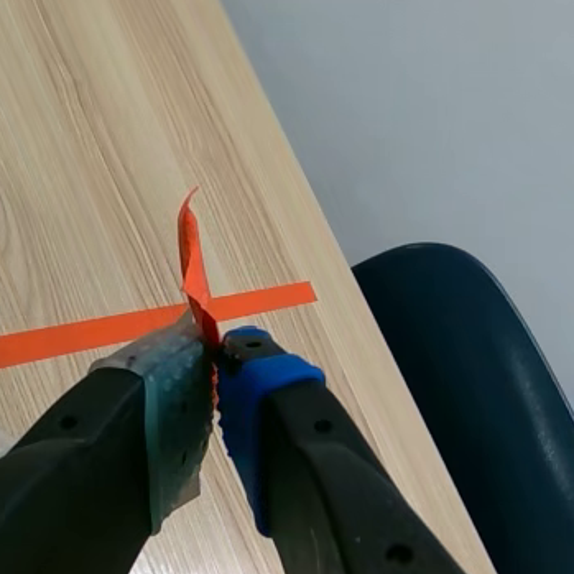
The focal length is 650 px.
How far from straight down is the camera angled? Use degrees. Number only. 48
